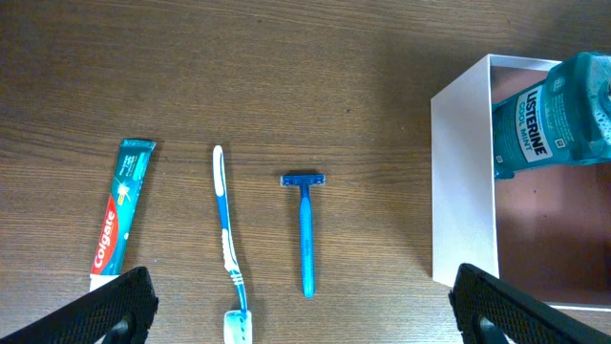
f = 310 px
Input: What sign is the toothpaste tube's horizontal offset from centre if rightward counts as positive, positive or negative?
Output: negative
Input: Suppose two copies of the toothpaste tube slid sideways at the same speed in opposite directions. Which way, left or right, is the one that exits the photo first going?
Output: left
